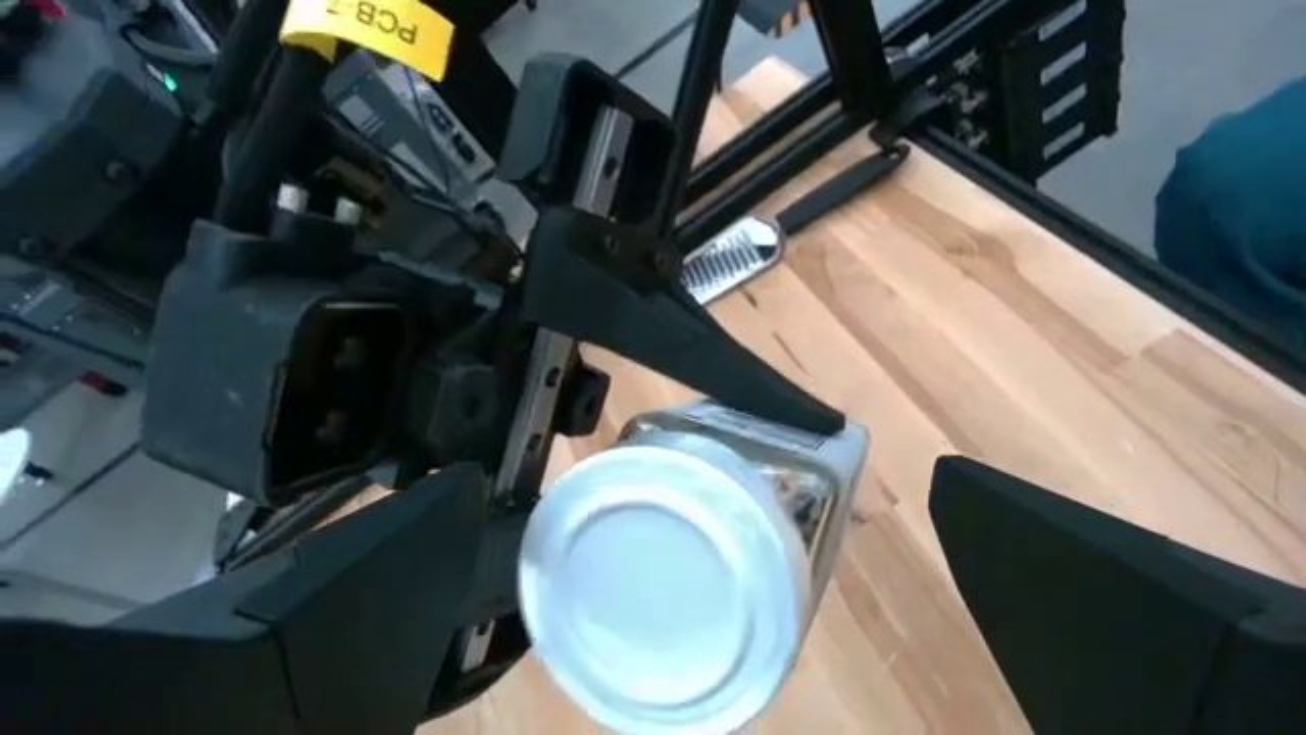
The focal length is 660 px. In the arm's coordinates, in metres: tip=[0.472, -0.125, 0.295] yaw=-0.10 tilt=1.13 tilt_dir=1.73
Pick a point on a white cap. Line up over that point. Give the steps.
White cap: at (664, 582)
Where the gripper would land: (719, 489)
Error right in the picture ≈ -0.006 m
Error up in the picture ≈ -0.018 m
Picture right, in the arm's axes = (cos(yaw), sin(yaw)) = (cos(-0.10), sin(-0.10)) = (0.995, -0.100)
Picture up, in the arm's axes = (-sin(yaw), cos(yaw)) = (0.100, 0.995)
Move = error right · picture right + error up · picture up = -0.006 · (0.995, -0.100) + (-0.018) · (0.100, 0.995) = (-0.008, -0.017) m
Target = tip + move = (0.472, -0.125) + (-0.008, -0.017) = (0.464, -0.142) m
Length of the move = √((-0.008)² + (-0.017)²) = 0.019 m
Lined up before the move (within 0.02 m)? 0.019 < 0.02, so yes
